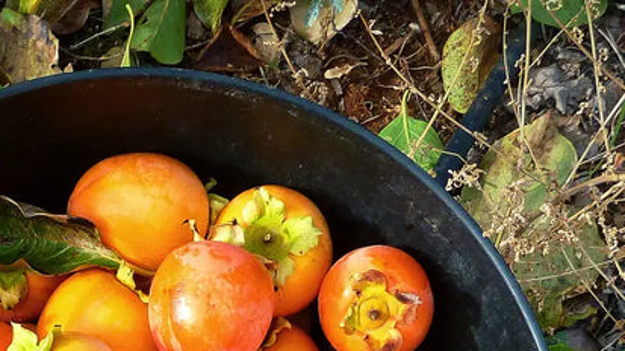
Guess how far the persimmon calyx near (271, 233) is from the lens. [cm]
It's roughly 73.0 cm from the lens.
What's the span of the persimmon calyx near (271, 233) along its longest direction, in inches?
Somewhere around 2.0 in.
